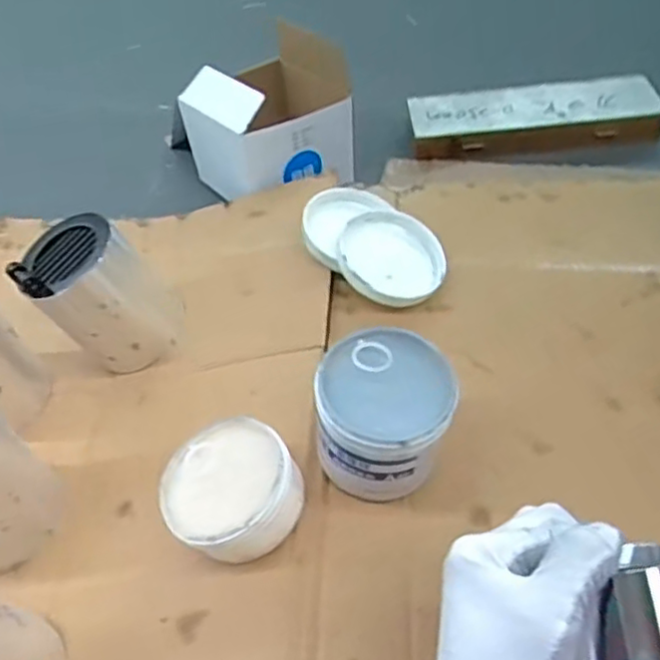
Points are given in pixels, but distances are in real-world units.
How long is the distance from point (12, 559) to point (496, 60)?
3.149 feet

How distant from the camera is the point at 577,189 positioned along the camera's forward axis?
24.91 inches

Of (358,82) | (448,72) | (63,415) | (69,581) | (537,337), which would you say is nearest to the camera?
(69,581)

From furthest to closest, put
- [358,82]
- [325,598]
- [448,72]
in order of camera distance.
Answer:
1. [358,82]
2. [448,72]
3. [325,598]

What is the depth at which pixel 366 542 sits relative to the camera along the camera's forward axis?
43.6cm

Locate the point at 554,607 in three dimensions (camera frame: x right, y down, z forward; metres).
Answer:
(0.093, 0.114, 0.284)

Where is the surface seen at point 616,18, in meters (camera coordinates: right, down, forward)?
(0.362, -0.394, 0.867)

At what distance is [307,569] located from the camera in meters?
0.42

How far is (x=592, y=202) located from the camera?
24.59 inches

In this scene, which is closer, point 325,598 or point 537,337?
point 325,598

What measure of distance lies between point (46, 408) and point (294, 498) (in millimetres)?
290

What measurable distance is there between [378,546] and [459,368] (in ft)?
0.52

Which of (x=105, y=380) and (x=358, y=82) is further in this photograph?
(x=358, y=82)

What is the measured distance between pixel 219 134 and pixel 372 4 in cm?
71.7

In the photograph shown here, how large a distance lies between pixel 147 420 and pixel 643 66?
2.235 ft

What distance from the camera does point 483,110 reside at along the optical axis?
2.570ft

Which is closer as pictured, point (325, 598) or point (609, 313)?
point (325, 598)

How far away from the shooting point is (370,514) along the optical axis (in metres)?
0.45

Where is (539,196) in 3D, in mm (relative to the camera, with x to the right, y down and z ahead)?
(194, -123, 636)

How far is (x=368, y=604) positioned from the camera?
1.344ft

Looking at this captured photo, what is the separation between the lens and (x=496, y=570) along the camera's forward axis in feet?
1.03

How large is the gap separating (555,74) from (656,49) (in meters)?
0.21

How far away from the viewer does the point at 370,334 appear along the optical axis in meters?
0.44
